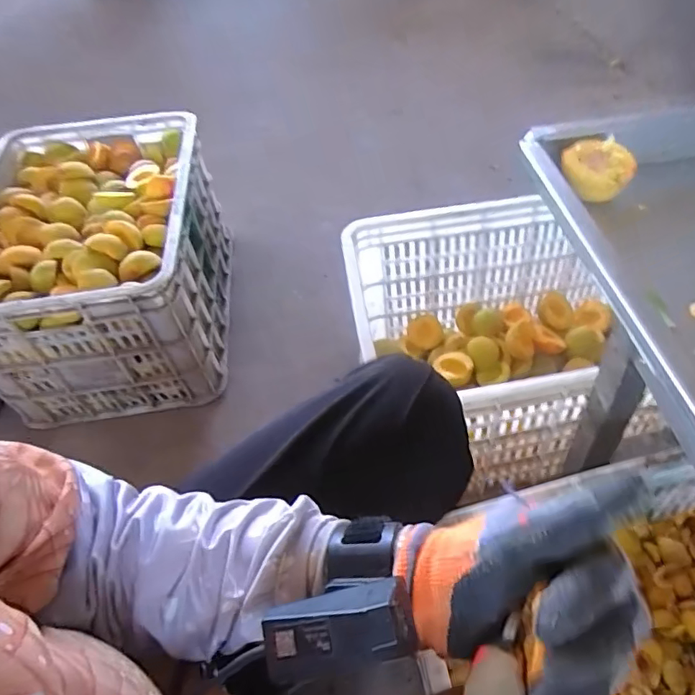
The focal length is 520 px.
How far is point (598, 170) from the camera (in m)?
0.552
